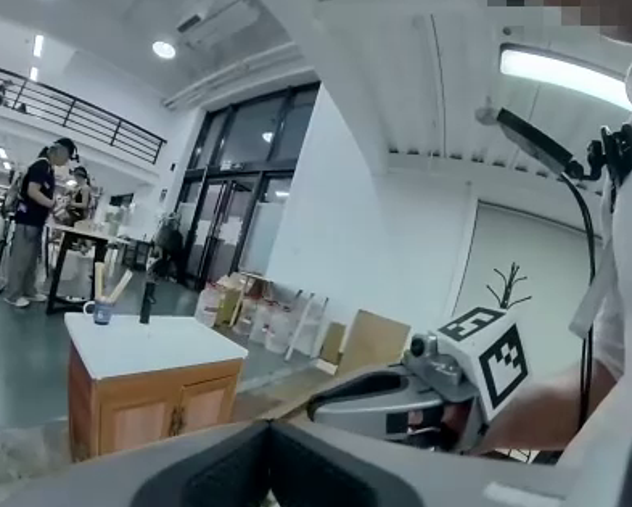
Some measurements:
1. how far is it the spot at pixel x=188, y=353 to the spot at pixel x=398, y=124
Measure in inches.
109.7 inches.
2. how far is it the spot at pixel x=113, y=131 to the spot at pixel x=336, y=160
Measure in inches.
222.2 inches.
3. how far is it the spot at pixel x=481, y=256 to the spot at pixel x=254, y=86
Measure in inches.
204.2 inches.
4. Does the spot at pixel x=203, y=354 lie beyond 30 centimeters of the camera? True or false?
True.
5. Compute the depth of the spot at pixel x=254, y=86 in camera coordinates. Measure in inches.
189.0 inches.
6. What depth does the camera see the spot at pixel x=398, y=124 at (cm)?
250.6 centimeters.
